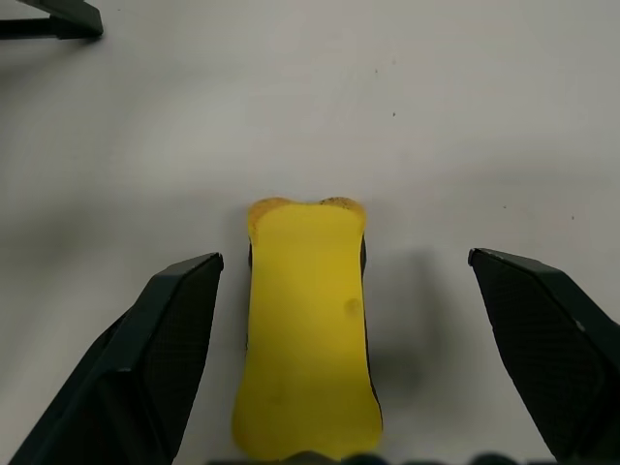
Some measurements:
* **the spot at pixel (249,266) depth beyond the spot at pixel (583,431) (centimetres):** 6
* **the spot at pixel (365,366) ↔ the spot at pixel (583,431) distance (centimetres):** 4
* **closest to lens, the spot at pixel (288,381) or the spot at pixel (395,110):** spot at pixel (288,381)
